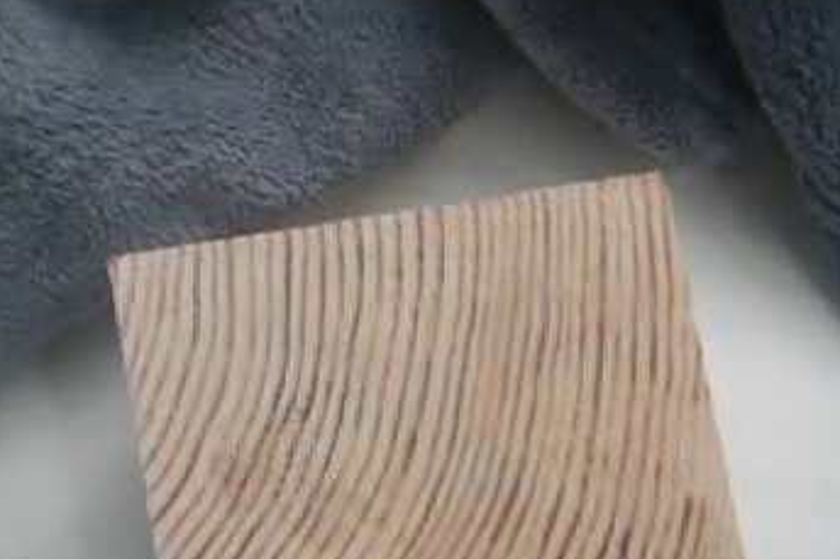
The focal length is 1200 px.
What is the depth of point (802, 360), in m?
0.249
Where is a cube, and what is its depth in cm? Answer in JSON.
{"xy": [438, 499], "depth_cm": 16.2}
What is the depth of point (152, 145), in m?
0.197
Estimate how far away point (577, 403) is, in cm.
16.4
